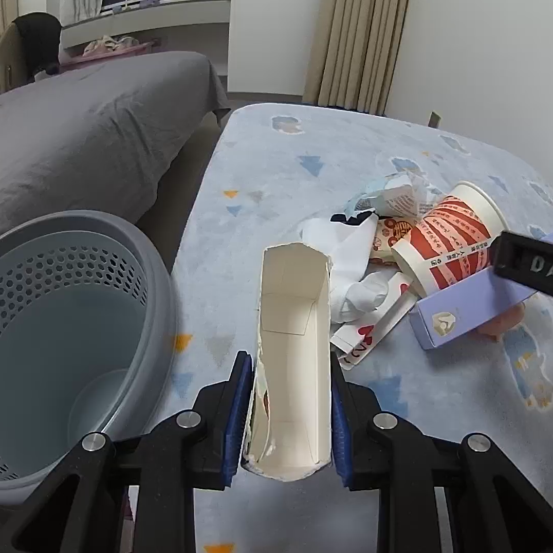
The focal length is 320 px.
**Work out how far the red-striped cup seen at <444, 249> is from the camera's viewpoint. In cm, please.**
20.1 cm.

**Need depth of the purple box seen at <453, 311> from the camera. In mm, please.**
176 mm.

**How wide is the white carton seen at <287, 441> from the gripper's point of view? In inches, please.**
0.9 in.

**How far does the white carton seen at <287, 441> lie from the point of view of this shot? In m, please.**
0.088 m.

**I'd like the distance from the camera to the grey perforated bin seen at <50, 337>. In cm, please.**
30.7 cm.

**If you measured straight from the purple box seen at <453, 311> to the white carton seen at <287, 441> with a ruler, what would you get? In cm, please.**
13.9 cm.

